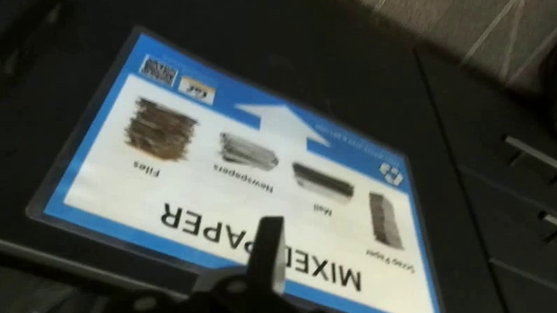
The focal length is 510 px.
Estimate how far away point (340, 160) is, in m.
0.460
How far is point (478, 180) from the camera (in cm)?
58.5
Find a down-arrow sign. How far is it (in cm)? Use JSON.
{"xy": [251, 189], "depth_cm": 37.2}
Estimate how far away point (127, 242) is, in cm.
28.7
